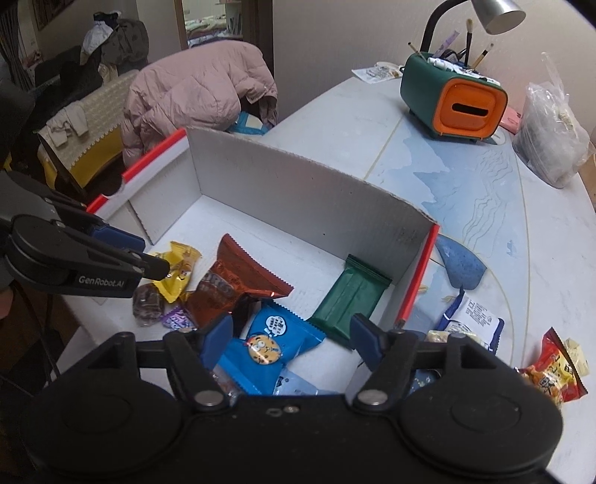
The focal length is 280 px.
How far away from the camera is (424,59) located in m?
0.386

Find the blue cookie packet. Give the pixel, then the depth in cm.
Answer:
[268,346], 21.0 cm

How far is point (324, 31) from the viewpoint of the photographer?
793 mm

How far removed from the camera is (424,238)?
215 mm

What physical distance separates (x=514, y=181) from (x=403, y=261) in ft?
1.326

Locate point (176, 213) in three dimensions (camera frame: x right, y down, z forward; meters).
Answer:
(-0.146, -0.051, 0.325)

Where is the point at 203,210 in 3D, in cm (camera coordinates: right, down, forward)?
(-11.5, -5.6, 34.1)

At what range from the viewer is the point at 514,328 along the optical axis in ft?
0.823

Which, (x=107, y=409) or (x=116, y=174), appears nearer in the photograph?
(x=107, y=409)

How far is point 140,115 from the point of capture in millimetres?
758

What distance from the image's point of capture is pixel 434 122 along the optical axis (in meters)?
0.417

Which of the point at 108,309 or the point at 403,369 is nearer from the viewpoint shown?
the point at 403,369

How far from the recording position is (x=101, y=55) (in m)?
1.048

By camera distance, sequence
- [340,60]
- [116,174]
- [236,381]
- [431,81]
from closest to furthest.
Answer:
[236,381] → [431,81] → [340,60] → [116,174]

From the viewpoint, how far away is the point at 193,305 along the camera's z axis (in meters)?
0.222

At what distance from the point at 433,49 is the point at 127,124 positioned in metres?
1.077

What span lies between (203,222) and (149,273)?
163 millimetres

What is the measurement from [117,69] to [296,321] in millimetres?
1836
